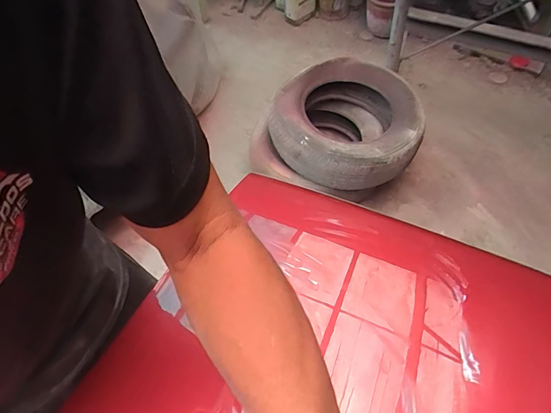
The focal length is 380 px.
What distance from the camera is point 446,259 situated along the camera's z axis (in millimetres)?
579

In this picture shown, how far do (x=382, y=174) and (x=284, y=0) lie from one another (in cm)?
129.7

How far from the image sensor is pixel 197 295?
0.889ft

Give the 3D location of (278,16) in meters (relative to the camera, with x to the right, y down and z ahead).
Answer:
(0.017, -1.087, 2.162)

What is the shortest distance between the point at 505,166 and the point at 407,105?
554mm

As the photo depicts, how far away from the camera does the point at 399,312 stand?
106.1cm

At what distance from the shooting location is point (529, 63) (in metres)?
1.88

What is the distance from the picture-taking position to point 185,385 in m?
0.68

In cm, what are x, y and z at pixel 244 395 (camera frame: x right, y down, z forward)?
(-2.1, 12.5, 25.0)

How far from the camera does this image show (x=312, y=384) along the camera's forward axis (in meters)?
0.25

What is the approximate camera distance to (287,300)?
269 mm

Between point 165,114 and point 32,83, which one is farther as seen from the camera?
point 165,114

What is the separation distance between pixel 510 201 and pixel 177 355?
4.371ft

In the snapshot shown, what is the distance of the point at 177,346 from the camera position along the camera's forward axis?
70.0 centimetres

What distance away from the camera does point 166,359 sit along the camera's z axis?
691mm

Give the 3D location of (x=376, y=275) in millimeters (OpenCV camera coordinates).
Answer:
(278, 191, 1042)

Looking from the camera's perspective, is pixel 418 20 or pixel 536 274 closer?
pixel 536 274

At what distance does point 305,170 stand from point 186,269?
41.39 inches

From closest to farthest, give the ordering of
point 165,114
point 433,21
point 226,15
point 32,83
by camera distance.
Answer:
point 32,83, point 165,114, point 433,21, point 226,15

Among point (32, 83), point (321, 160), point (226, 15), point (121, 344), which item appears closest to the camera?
point (32, 83)

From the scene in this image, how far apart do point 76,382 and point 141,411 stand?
0.513 feet

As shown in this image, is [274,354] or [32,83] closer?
[32,83]

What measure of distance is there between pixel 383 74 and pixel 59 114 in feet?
4.37
